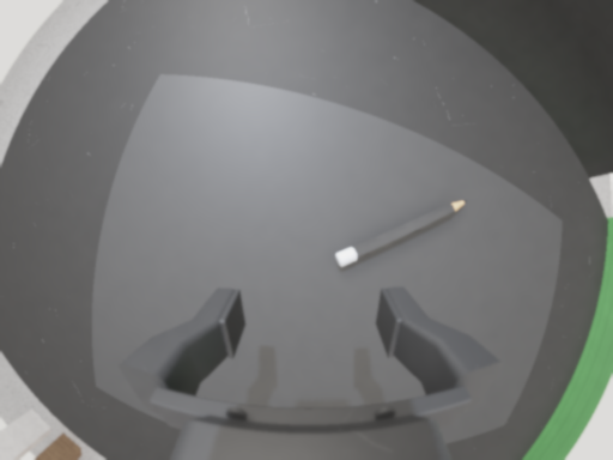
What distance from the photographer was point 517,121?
227mm

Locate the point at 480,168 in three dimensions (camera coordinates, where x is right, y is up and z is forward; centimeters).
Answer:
(19.0, 6.7, 21.0)

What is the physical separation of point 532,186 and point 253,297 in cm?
36.6

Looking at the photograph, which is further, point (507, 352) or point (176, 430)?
point (507, 352)

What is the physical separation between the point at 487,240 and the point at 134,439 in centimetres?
46.2

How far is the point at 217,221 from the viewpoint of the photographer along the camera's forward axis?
0.18 meters

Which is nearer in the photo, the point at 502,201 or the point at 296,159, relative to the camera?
the point at 296,159

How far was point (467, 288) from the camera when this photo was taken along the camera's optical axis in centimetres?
20.1

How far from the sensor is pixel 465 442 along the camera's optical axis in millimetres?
196

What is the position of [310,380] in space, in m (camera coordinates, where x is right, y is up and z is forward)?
(0.004, -0.130, 0.181)

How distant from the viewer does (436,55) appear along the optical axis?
21.6 centimetres

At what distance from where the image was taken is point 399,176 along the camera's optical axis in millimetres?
198

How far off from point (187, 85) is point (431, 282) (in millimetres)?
293

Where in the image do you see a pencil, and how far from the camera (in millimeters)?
[396,234], 185 millimeters

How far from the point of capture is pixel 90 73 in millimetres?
171

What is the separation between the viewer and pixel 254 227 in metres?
0.18

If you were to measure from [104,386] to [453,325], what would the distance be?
1.226 ft
